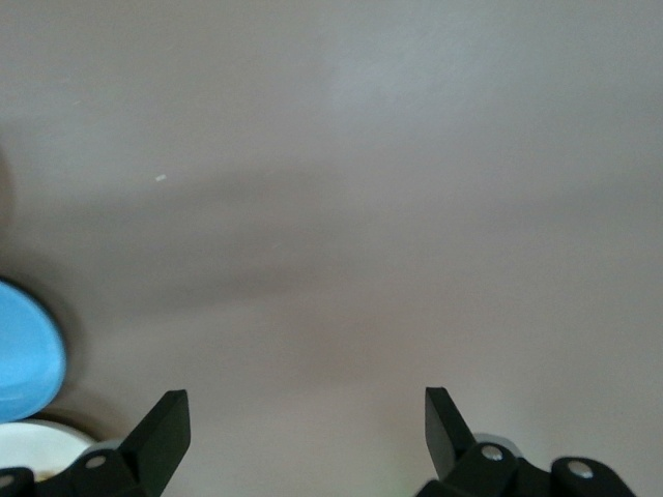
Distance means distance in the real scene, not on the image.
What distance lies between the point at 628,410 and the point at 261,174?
0.589 metres

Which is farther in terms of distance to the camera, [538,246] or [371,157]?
[538,246]

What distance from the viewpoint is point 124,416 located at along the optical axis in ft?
1.735

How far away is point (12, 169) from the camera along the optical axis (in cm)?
43.1

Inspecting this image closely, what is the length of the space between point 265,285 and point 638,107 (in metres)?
0.460

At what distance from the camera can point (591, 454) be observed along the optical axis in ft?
1.888

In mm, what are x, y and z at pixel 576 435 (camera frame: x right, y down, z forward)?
(344, 264, 564)

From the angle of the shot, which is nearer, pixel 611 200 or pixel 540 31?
pixel 540 31

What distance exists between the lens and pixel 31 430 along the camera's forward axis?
502 mm

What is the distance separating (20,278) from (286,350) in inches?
12.82

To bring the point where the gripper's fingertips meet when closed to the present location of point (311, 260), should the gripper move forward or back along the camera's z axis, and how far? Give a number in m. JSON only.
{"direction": "forward", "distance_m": 0.309}

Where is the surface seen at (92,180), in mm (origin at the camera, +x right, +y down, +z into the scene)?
(-265, -76, 437)

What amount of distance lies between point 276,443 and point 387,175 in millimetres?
392

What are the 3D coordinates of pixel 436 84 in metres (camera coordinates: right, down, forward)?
(0.107, -0.174, 0.419)

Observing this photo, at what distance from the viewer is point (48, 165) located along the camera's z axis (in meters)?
0.430

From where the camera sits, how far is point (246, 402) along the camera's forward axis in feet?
1.737

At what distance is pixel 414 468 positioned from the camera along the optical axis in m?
0.574

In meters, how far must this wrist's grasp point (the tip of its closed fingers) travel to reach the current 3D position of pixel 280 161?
0.319

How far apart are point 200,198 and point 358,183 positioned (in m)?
0.178

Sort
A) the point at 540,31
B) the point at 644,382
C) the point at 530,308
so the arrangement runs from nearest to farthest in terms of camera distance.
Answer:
the point at 540,31
the point at 530,308
the point at 644,382

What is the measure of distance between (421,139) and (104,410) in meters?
0.527

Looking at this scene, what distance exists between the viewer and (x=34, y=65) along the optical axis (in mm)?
401

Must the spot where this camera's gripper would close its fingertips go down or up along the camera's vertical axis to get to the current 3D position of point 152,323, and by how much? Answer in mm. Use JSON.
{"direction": "down", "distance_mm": 31}

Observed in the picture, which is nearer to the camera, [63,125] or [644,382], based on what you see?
[63,125]

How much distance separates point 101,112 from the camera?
0.416m

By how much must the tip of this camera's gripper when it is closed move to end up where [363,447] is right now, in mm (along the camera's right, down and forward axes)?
(51, 217, 395)

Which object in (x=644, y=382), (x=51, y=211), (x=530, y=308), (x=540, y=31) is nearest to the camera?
(x=540, y=31)
